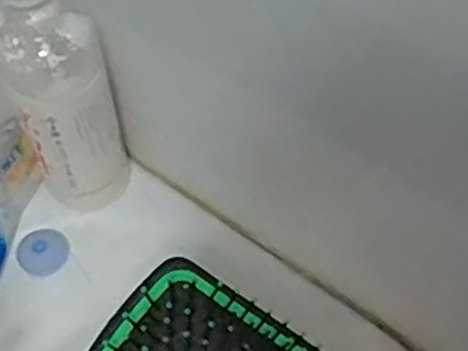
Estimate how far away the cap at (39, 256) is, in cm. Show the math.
Edges: (15, 253), (70, 253)
Actual size ≈ 4.1 cm
Apparent size = 70 - 15 = 55 px
Focal length ≈ 720 px
Distance from the camera = focal length * actual size / apparent size = 720 * 4.1 / 55 = 53.7 cm
